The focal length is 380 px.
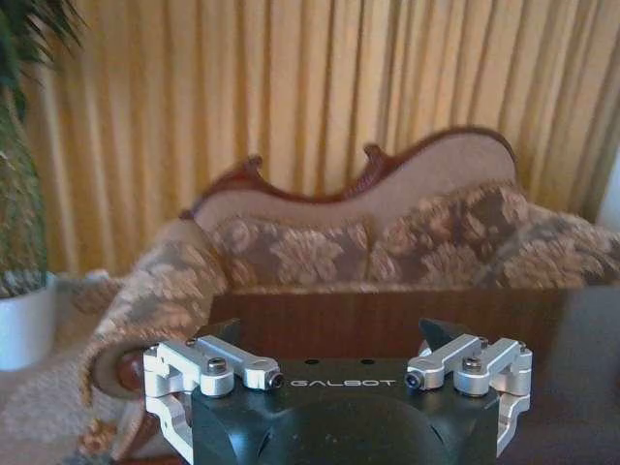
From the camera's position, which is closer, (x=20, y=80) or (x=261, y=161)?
(x=20, y=80)

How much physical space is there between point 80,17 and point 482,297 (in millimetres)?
2145

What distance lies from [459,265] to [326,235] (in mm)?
591

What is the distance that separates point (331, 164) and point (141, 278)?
1.410 meters

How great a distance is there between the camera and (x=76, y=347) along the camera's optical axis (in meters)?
1.759

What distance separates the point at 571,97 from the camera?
243.9cm

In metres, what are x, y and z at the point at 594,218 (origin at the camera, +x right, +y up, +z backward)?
(1.747, 0.114, -2.330)

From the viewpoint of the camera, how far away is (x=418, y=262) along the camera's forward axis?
1632 mm

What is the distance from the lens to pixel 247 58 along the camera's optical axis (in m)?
2.033

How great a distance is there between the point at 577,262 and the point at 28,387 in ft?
6.946

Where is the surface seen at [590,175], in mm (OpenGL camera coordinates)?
(1920, 420, -2596)

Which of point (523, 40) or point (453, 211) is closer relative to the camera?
point (453, 211)

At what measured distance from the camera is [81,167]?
206.1cm

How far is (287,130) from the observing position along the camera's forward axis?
2.182m

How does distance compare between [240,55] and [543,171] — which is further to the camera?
[543,171]

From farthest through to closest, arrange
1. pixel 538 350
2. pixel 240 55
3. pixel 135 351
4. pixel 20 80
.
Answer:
1. pixel 240 55
2. pixel 20 80
3. pixel 135 351
4. pixel 538 350

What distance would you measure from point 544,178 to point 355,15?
165.1 centimetres

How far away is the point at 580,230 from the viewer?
152.7 cm

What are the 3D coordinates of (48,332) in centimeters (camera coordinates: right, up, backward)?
(-117.3, -43.0, -169.6)

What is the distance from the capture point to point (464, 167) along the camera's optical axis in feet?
5.969

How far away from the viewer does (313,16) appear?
2016 mm

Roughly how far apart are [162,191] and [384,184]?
1.268 m

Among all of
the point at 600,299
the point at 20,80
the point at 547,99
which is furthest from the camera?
the point at 547,99
